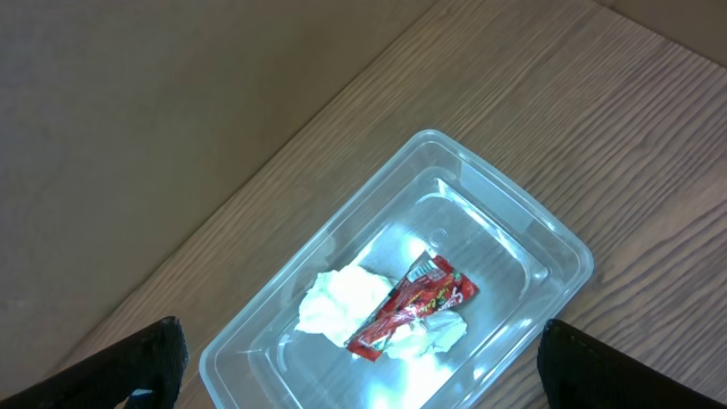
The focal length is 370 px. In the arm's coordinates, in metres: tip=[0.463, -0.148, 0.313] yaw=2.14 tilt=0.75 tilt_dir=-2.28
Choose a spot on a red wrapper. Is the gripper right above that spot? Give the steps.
Red wrapper: pixel (433, 289)
Going straight down, the gripper lands at: (436, 318)
Offset right in the picture ≈ -0.001 m
Offset up in the picture ≈ 0.028 m
Picture right, in the arm's axes = (cos(yaw), sin(yaw)) = (cos(2.14), sin(2.14)) = (-0.539, 0.842)
Picture up, in the arm's axes = (-sin(yaw), cos(yaw)) = (-0.842, -0.539)
Move = offset right · picture right + offset up · picture up = -0.001 · (-0.539, 0.842) + 0.028 · (-0.842, -0.539) = (-0.023, -0.016) m
Goal = tip + move = (0.463, -0.148) + (-0.023, -0.016) = (0.440, -0.164) m
Distance to move = √((-0.023)² + (-0.016)²) = 0.028 m
Lined up (within 0.02 m)? 0.028 ≥ 0.02, so no
